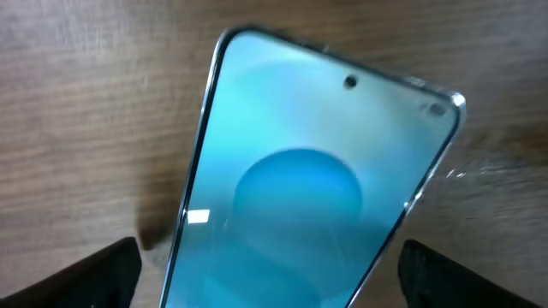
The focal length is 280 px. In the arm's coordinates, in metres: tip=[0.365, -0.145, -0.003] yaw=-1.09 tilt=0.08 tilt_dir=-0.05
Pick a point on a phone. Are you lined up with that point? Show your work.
Phone: pixel (300, 197)
Spot straight below the gripper: (271, 249)
Error right in the picture ~ 0.008 m
Error up in the picture ~ 0.022 m
Picture right, in the arm's axes = (cos(yaw), sin(yaw)) = (cos(-1.09), sin(-1.09)) = (0.462, -0.887)
Picture up, in the arm's axes = (-sin(yaw), cos(yaw)) = (0.887, 0.462)
Move = error right * picture right + error up * picture up = 0.008 * (0.462, -0.887) + 0.022 * (0.887, 0.462) = (0.023, 0.003) m
New position = tip + move = (0.365, -0.145) + (0.023, 0.003) = (0.388, -0.142) m
Length of the move = sqrt(0.023**2 + 0.003**2) = 0.023 m
Lined up (within 0.02 m)? 0.023 >= 0.02, so no
